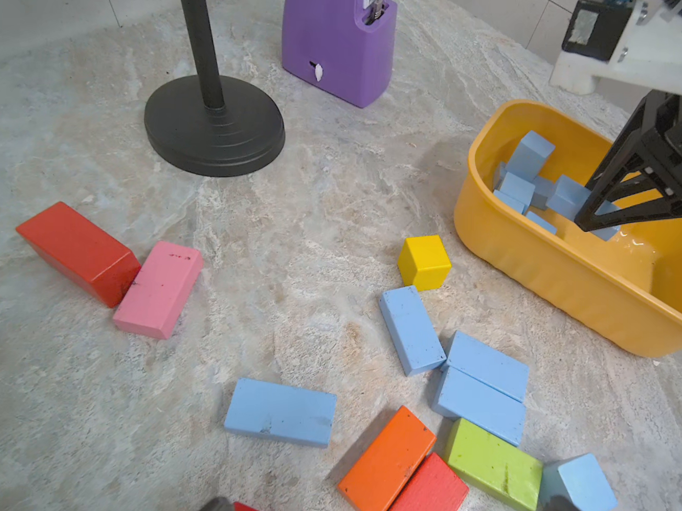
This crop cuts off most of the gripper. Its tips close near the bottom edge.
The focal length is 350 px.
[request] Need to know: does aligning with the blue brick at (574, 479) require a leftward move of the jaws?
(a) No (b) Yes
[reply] a
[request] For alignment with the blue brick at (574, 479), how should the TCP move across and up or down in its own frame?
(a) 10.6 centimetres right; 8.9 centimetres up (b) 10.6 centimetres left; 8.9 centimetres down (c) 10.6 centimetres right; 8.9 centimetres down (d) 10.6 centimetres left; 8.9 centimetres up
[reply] c
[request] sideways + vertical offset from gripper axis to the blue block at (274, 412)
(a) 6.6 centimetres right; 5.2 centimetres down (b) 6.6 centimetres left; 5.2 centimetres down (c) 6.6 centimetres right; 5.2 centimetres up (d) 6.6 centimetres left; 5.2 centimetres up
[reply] b
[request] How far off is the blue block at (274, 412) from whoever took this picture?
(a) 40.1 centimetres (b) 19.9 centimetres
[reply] b
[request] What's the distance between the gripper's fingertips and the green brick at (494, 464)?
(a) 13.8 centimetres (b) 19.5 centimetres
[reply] a
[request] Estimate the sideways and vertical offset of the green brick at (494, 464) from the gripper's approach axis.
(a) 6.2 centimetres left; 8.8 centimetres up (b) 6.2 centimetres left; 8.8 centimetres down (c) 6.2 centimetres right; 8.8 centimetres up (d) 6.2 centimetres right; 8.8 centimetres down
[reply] d
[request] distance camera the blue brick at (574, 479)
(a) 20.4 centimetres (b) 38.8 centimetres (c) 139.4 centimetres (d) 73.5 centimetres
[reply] a
